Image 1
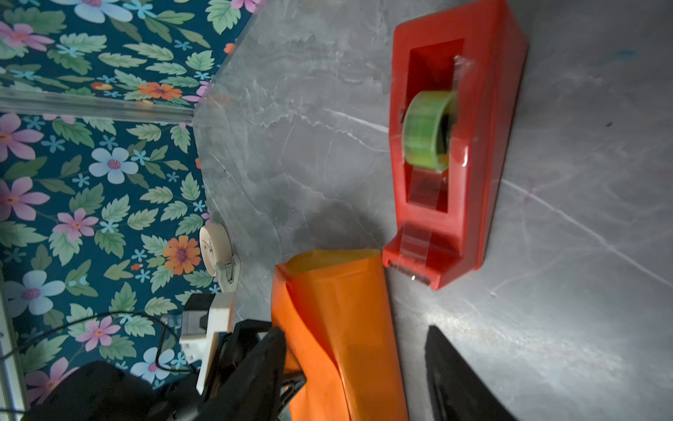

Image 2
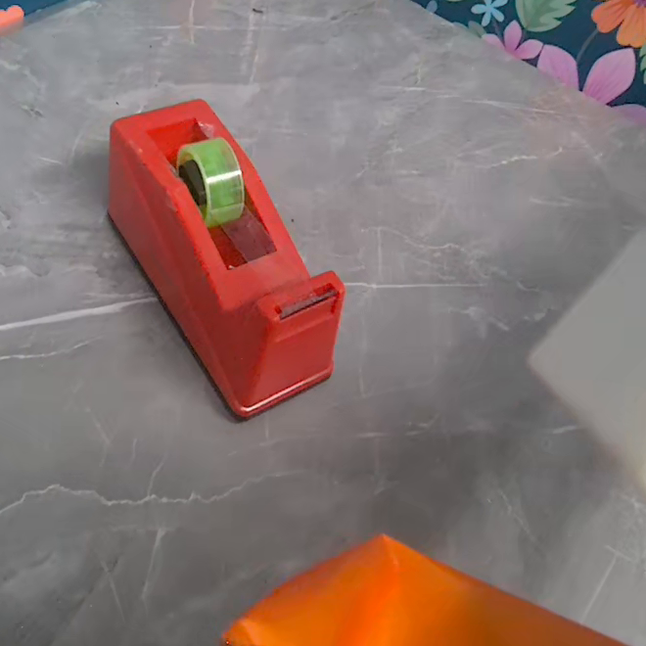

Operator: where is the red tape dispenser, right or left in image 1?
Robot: right
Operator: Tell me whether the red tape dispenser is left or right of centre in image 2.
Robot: left
